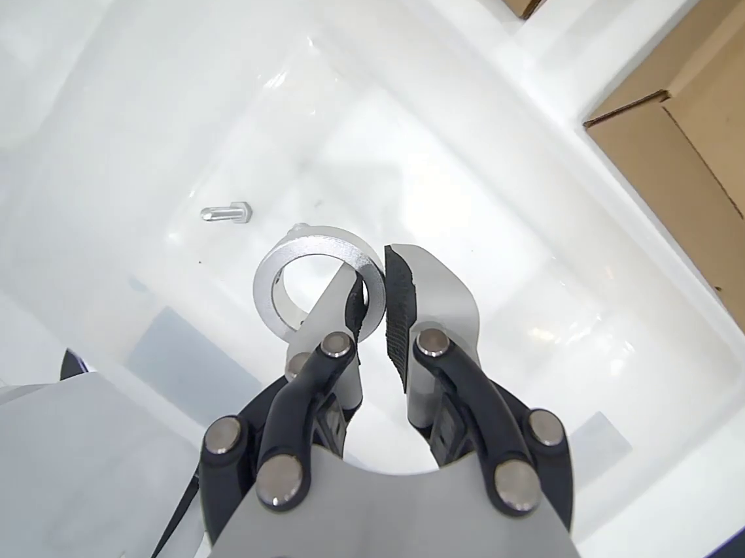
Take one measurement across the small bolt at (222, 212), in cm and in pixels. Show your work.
Physical span ~ 3.1 cm
Endpoints: (200, 212), (252, 212)
Span in pixels = 252 - 200 = 52 px
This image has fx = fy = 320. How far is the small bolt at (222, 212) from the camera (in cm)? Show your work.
Distance = focal length * physical span / span in pixels = 320 * 3.1 / 52 = 19.1 cm
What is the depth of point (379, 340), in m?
0.225
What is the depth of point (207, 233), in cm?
20.8
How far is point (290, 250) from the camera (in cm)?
11.9
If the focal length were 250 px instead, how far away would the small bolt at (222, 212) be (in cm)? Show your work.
Distance = focal length * physical span / span in pixels = 250 * 3.1 / 52 = 14.9 cm
